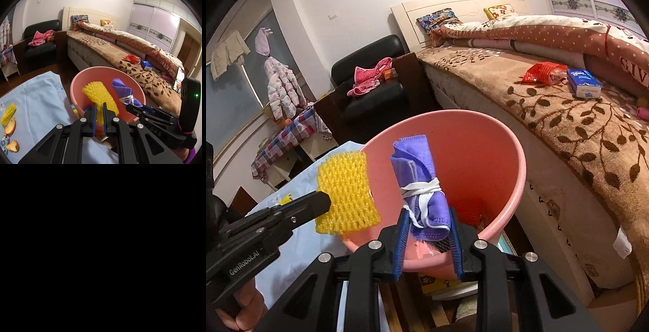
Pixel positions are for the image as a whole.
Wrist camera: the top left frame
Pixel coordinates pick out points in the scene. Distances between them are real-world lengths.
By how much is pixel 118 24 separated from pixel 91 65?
2.23 m

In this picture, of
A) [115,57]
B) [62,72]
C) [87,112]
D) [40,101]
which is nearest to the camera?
[87,112]

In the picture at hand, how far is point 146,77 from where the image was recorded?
0.34 metres

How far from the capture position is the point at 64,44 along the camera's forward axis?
3.216 ft

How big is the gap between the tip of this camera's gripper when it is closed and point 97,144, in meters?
0.10

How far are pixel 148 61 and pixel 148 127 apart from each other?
54.2cm

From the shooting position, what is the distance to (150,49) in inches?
15.94

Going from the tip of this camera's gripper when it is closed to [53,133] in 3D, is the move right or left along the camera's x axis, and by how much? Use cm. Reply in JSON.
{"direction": "left", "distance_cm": 4.4}

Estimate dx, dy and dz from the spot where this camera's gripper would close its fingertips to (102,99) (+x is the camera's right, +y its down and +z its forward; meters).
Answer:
(0.005, -0.011, 0.005)

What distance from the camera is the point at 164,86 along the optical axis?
31.5 cm

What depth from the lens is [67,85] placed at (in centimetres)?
86.1

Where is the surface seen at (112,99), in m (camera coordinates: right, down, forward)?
(0.024, 0.028, 0.155)

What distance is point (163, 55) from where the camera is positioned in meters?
0.35

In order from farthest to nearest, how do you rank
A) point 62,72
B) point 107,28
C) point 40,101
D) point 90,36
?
point 62,72
point 90,36
point 107,28
point 40,101

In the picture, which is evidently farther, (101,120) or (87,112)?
(101,120)

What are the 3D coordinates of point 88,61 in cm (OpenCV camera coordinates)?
(-10.7, -22.0, 67.9)

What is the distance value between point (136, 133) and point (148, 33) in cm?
282.3

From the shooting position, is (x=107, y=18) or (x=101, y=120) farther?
(x=107, y=18)

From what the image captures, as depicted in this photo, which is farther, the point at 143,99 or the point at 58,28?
the point at 58,28

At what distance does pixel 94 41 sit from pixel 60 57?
0.73 metres

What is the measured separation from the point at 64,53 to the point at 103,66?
1.09 meters

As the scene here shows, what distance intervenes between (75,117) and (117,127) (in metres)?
0.14

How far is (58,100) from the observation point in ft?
0.61

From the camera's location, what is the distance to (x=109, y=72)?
298 millimetres

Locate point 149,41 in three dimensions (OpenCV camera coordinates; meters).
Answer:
(1.575, -1.408, 1.825)

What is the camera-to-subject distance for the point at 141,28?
181.0 cm

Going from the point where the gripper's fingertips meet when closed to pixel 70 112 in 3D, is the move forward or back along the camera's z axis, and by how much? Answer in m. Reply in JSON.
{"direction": "forward", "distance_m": 0.047}
